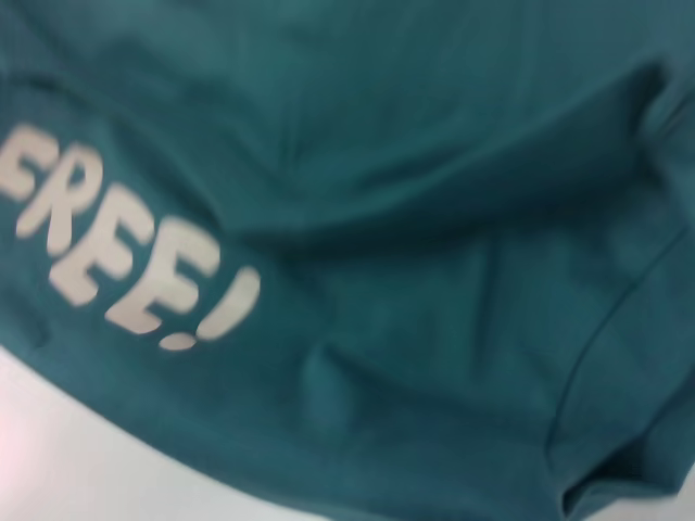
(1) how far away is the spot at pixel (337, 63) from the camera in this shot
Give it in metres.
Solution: 0.315 metres
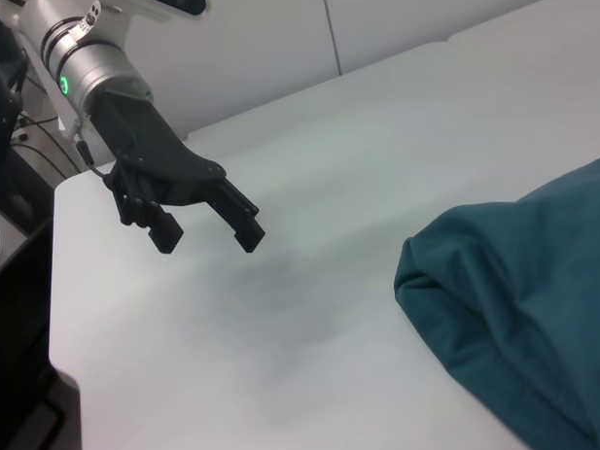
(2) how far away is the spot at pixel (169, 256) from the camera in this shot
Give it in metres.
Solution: 0.573 metres
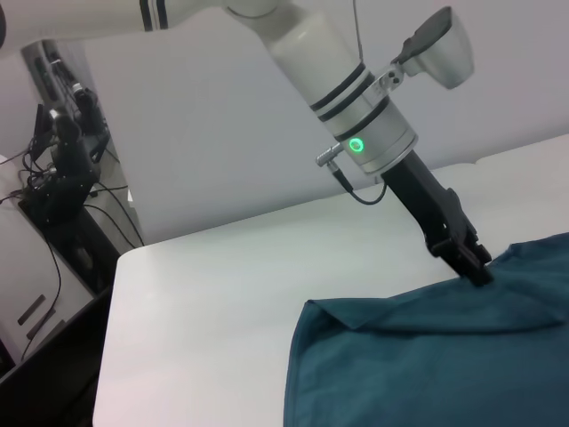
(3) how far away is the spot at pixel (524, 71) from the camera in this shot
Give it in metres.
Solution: 0.882 metres
